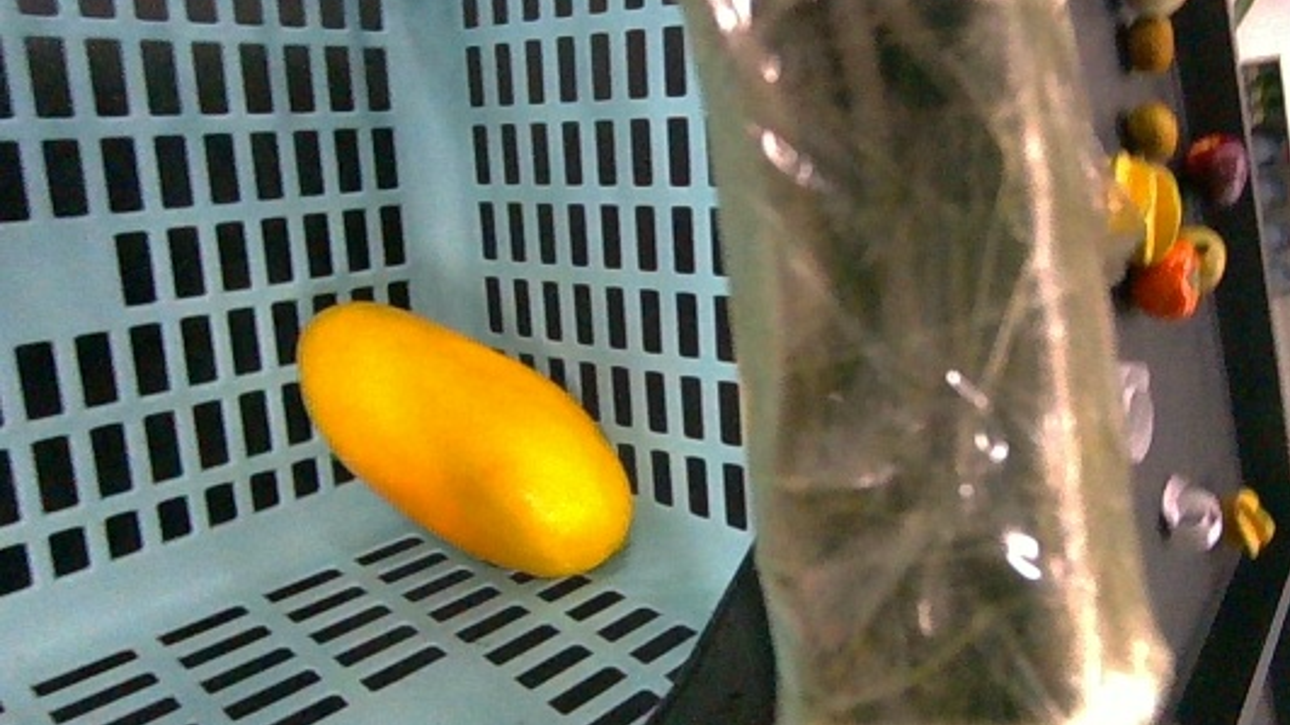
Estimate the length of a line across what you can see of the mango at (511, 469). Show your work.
Actual size ≈ 12.6 cm
Endpoints: (302, 336), (625, 542)
Apparent size = √((625 - 302)² + (542 - 336)²) = 383 px
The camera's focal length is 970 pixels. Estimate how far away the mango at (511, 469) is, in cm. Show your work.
Distance = focal length · actual size / apparent size = 970 · 12.6 / 383 = 31.9 cm
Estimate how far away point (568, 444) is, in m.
0.317
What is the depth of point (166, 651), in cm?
28.0
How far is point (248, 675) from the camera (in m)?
0.274
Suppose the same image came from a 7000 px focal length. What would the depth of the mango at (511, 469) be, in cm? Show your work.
Distance = focal length · actual size / apparent size = 7000 · 12.6 / 383 = 230.3 cm
